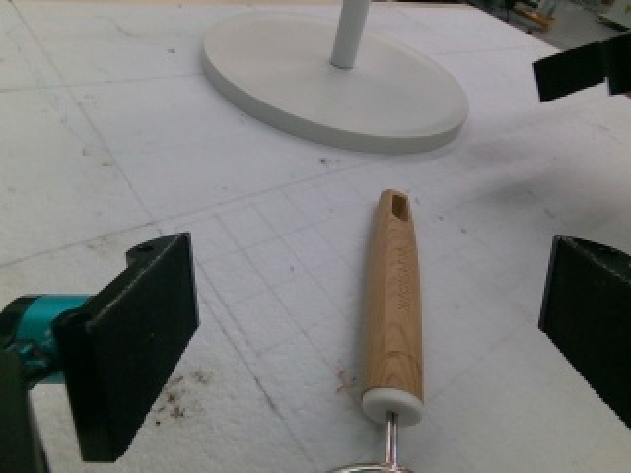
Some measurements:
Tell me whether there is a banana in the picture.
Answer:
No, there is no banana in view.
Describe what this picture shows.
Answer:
A utensil with a wooden handle lies between black gripper fingers on a scuffed white surface marked with lines, with a round pale base and upright post behind it.
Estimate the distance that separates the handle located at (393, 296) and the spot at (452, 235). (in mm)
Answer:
82
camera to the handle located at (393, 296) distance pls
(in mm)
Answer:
165
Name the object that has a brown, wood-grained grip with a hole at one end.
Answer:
It is a kitchen utensil with a wooden handle, though its metal head is mostly out of view.
